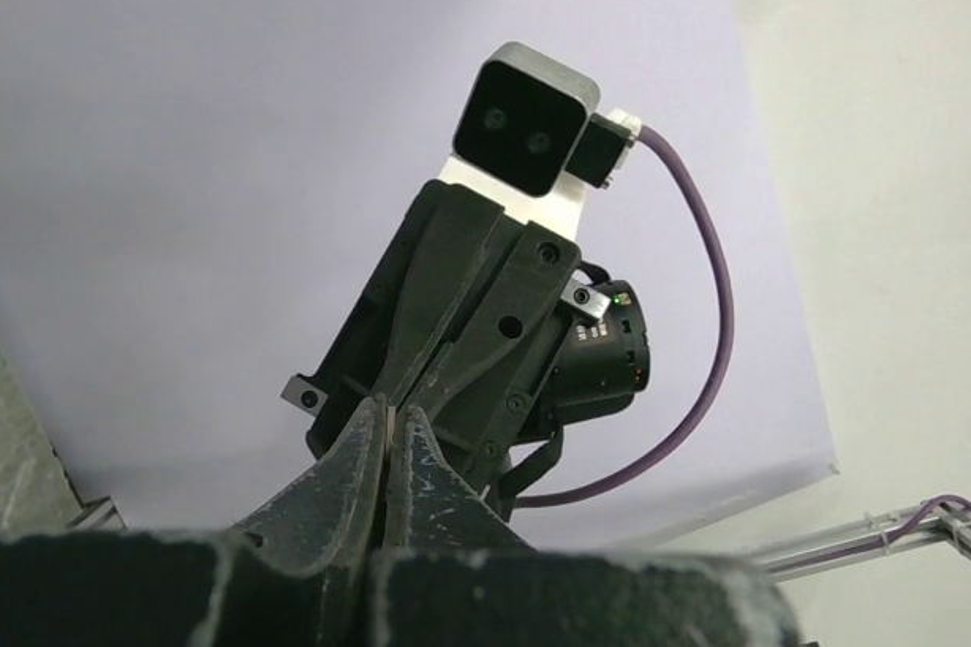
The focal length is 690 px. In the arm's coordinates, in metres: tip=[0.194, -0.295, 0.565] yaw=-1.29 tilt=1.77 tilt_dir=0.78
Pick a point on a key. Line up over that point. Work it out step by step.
Key: at (389, 416)
Spot straight below the gripper: left of the picture
Gap right in the picture ≈ -0.007 m (measured parallel to the ground, though from here the point appears right of the landing spot)
Gap up in the picture ≈ -0.013 m
Picture right, in the arm's axes = (cos(yaw), sin(yaw)) = (cos(-1.29), sin(-1.29)) = (0.277, -0.961)
Picture up, in the arm's axes = (-sin(yaw), cos(yaw)) = (0.961, 0.277)
Move = gap right × picture right + gap up × picture up = -0.007 × (0.277, -0.961) + (-0.013) × (0.961, 0.277) = (-0.014, 0.003) m
New position = tip + move = (0.194, -0.295) + (-0.014, 0.003) = (0.180, -0.292) m
Length of the move = √((-0.014)² + 0.003²) = 0.014 m
Lined up before moving (within 0.02 m)? 0.014 < 0.02, so yes
